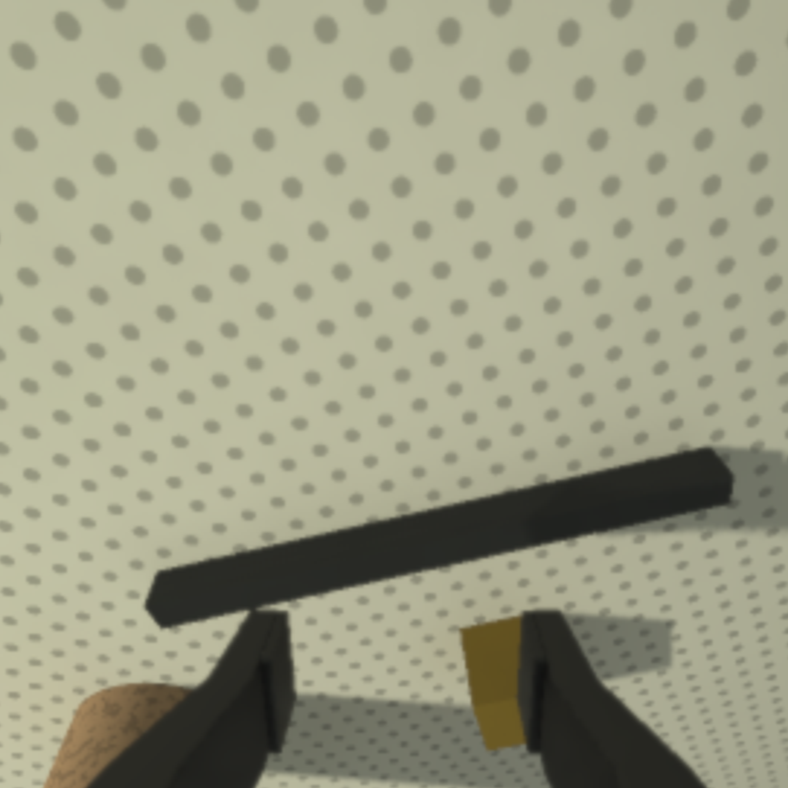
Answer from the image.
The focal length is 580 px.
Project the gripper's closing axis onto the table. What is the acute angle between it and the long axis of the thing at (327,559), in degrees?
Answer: 13 deg.
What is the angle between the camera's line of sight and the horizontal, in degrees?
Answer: 59 deg.
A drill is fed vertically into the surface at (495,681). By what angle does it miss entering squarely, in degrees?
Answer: 90 deg.
